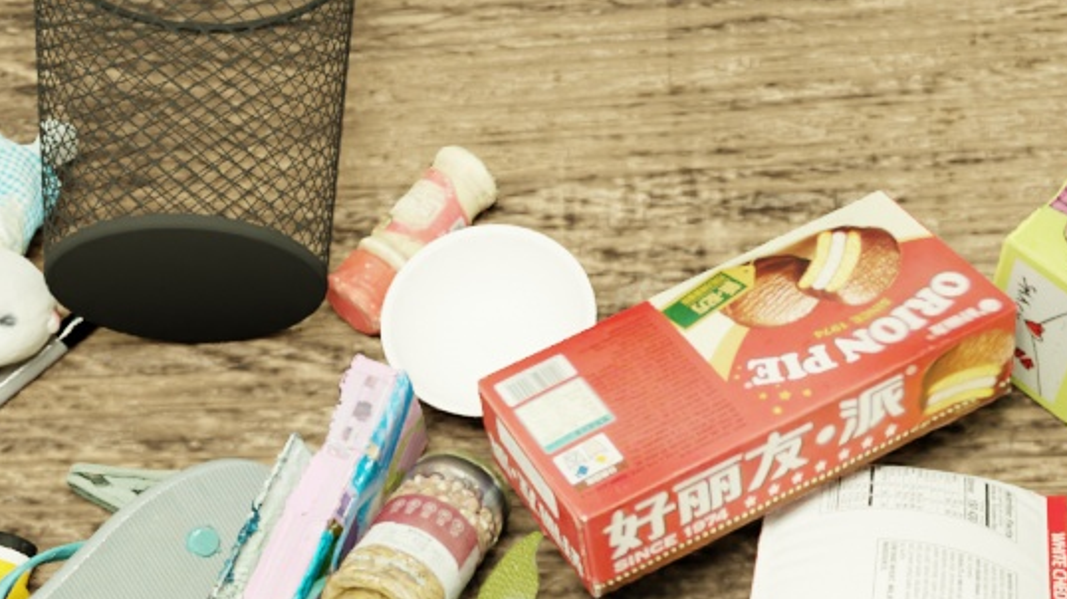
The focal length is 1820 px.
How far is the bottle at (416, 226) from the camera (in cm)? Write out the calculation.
Endpoints: (482, 161), (341, 319)
Physical size: about 11.4 cm
Size in the image = sqrt((482 - 341)^2 + (319 - 161)^2) = 212 px
Depth = focal length * physical size / size in the image = 1820 * 11.4 / 212 = 97.9 cm
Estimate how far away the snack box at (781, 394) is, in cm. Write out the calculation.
Endpoints: (519, 496), (975, 268)
Physical size: about 24.7 cm
Size in the image = sqrt((975 - 519)^2 + (496 - 268)^2) = 510 px
Depth = focal length * physical size / size in the image = 1820 * 24.7 / 510 = 88.1 cm
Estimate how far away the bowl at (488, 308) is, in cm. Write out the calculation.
Endpoints: (395, 368), (555, 240)
Physical size: about 10.7 cm
Size in the image = sqrt((555 - 395)^2 + (368 - 240)^2) = 205 px
Depth = focal length * physical size / size in the image = 1820 * 10.7 / 205 = 95.0 cm
